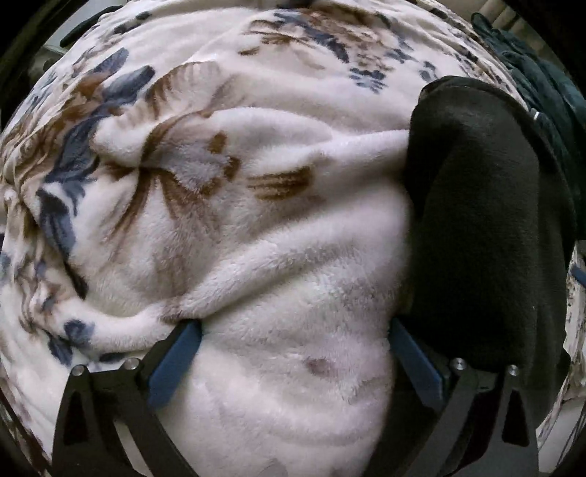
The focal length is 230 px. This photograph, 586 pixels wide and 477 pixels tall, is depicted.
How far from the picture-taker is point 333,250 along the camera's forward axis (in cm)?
8.6

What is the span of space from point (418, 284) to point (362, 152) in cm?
6.1

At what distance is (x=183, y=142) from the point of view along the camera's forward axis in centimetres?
8.1

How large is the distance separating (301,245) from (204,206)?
43 mm

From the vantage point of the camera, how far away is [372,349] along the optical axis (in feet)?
0.292

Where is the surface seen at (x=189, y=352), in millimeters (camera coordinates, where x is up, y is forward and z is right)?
(-44, 80, -44)

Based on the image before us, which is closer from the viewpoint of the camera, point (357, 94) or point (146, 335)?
point (146, 335)

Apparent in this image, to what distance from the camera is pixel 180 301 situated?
8.4 centimetres

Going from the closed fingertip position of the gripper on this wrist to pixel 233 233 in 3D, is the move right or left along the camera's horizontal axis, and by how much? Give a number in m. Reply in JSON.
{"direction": "left", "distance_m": 0.024}

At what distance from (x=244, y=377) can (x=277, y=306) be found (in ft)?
0.118

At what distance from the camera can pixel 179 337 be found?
7.5cm

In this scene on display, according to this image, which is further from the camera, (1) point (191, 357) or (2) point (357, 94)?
(2) point (357, 94)

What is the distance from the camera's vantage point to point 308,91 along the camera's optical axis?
0.094 meters

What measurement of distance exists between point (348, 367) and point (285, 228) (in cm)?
6.6

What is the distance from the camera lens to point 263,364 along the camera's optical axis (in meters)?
0.085

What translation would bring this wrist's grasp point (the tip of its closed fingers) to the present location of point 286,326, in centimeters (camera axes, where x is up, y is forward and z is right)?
(0.4, -4.6, -0.3)

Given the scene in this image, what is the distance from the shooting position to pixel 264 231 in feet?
0.281

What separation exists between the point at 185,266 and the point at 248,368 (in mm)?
50

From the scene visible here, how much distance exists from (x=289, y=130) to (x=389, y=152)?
0.147 feet

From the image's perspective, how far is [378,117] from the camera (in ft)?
0.327

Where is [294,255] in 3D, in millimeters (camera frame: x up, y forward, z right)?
(-3, 83, 0)

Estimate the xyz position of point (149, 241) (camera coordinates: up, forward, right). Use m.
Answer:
(0.003, 0.080, -0.061)

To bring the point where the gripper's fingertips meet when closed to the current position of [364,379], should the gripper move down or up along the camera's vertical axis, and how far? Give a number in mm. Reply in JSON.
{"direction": "down", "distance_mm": 24}

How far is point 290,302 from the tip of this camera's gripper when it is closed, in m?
0.048
